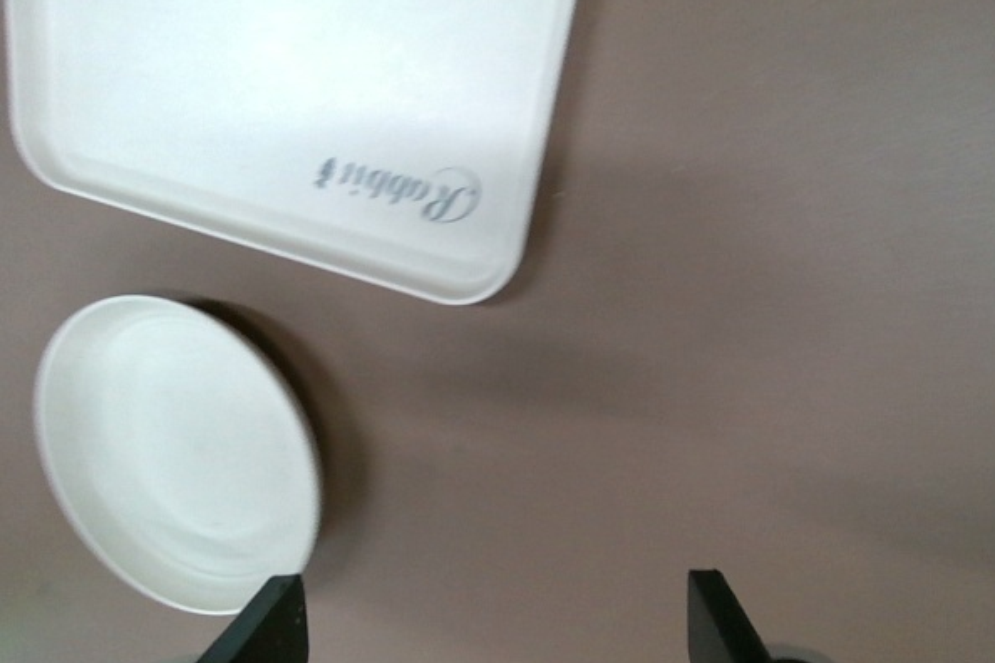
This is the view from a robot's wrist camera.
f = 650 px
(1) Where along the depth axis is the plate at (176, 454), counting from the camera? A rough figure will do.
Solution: 40 cm
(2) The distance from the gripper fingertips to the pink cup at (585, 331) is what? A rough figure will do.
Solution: I can't spot any pink cup.
